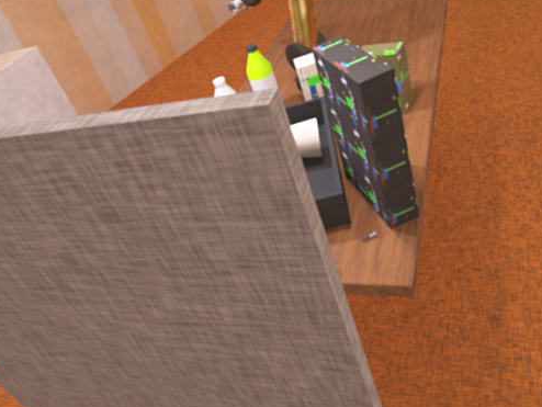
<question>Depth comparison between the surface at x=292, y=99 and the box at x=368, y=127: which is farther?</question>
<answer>The surface at x=292, y=99</answer>
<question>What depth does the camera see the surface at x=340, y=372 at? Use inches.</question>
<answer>Around 18.1 inches</answer>
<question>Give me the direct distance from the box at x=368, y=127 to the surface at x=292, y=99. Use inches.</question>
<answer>Around 26.8 inches</answer>
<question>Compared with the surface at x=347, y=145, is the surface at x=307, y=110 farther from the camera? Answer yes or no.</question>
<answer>Yes</answer>
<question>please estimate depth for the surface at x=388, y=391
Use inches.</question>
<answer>Around 52.8 inches</answer>
